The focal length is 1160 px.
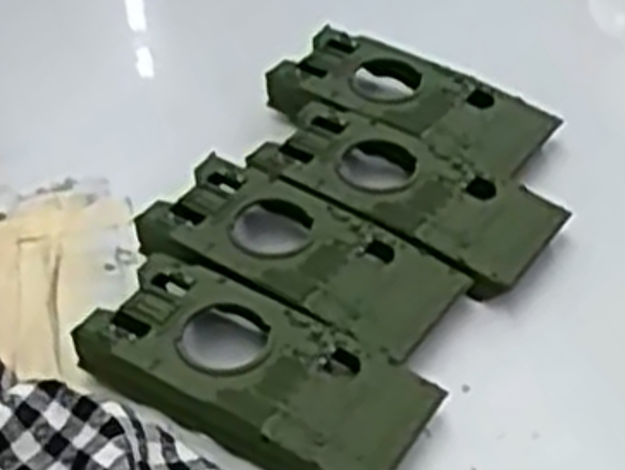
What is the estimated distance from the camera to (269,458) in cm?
32.5

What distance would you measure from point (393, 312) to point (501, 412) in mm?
44

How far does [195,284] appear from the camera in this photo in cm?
36.3

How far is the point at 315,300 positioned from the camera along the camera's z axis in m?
0.362

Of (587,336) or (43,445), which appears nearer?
(43,445)

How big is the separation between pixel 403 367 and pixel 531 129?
0.126 metres

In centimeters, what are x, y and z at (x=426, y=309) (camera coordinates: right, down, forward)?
(3.5, 2.3, 36.4)

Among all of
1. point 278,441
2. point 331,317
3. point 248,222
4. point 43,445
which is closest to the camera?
point 43,445

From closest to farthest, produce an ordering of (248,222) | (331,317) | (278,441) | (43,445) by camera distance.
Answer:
(43,445), (278,441), (331,317), (248,222)

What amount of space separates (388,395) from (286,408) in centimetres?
3.1

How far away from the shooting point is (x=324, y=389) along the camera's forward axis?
33.8 cm

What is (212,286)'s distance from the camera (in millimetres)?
363

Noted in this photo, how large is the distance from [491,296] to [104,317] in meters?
0.124

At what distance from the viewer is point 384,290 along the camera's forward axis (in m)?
0.371

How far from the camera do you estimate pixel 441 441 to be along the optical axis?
1.115ft

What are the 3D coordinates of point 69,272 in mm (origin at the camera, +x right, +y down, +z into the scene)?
(-84, 13, 400)

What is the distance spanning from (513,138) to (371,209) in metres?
0.068

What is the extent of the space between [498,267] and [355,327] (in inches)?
2.14

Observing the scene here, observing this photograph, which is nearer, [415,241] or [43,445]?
[43,445]

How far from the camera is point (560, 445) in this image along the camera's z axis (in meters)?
0.340

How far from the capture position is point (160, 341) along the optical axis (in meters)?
0.348

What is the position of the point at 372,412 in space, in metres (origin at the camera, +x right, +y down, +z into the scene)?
(0.017, 0.051, 0.334)

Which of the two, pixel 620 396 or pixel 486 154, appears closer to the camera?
pixel 620 396
